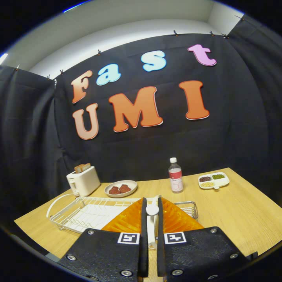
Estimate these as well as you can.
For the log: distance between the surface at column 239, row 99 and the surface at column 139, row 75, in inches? 29.3 inches.
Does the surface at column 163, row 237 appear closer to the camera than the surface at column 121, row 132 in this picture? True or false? True.
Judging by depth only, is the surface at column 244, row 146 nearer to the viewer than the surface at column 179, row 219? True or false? False.
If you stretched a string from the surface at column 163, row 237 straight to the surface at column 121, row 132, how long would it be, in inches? 33.8 inches.
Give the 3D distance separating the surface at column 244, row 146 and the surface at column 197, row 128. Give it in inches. 15.1 inches.
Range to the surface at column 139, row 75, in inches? 32.6 inches.
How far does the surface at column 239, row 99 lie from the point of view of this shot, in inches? 25.6 inches.
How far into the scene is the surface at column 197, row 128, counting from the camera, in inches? 29.7 inches.
